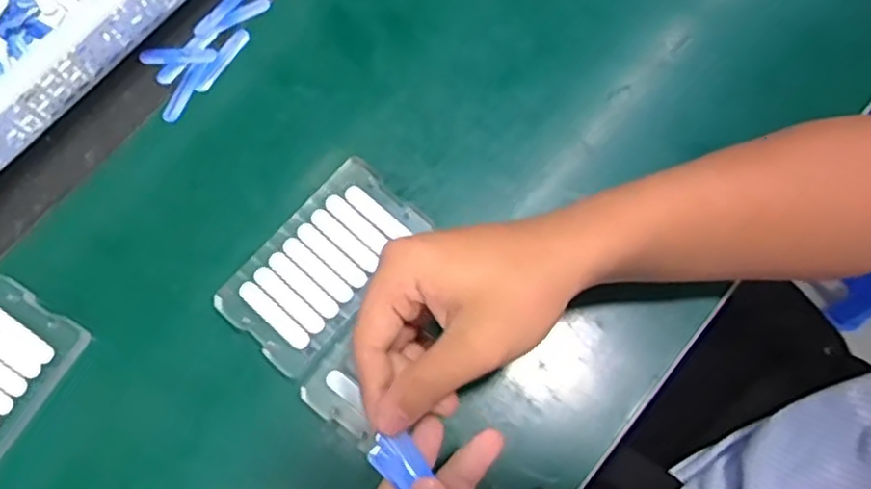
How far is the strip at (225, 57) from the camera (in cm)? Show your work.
Opposite edges: (246, 30), (196, 91)
Physical size ≈ 5.2 cm
Size in the image = sqrt((246 - 196)^2 + (91 - 30)^2) = 79 px
Focal length ≈ 710 px
Depth = focal length * physical size / size in the image = 710 * 5.2 / 79 = 46.7 cm
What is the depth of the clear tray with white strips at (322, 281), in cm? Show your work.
Opposite edges: (407, 203), (261, 352)
Physical size ≈ 12.4 cm
Size in the image = sqrt((407 - 261)^2 + (352 - 203)^2) = 209 px
Depth = focal length * physical size / size in the image = 710 * 12.4 / 209 = 42.1 cm
